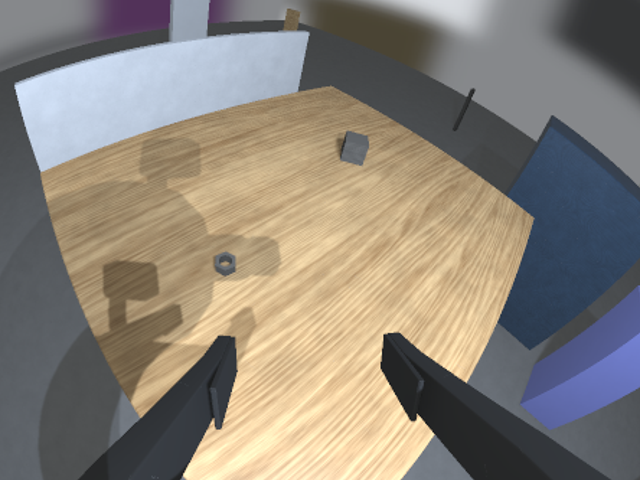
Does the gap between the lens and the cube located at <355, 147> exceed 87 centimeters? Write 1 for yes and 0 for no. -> 0
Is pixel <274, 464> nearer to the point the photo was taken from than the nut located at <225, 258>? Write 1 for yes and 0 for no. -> 1
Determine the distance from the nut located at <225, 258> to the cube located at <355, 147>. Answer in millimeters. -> 336 millimeters.
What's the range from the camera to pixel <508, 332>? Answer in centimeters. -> 129.8 centimeters.
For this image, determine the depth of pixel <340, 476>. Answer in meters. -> 0.252 meters.
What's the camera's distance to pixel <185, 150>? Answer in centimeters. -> 52.2 centimeters.
